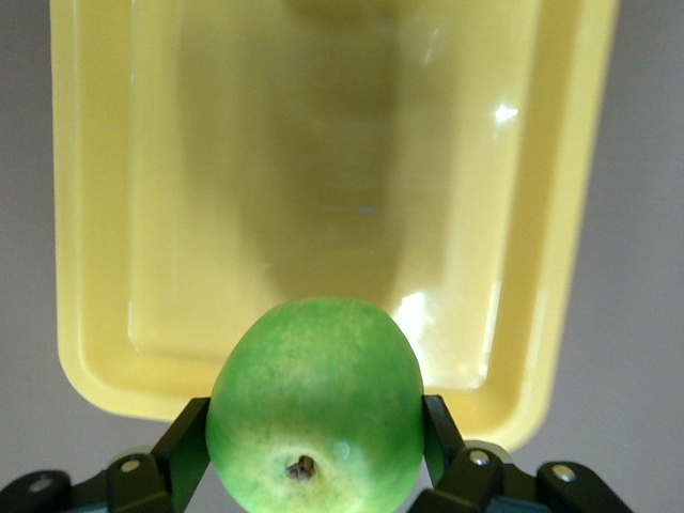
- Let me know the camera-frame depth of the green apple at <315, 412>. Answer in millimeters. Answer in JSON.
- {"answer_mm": 118}
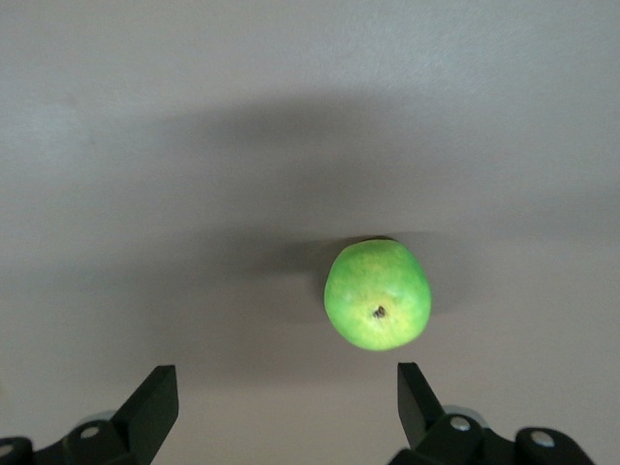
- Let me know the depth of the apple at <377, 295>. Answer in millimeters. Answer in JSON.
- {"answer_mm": 252}
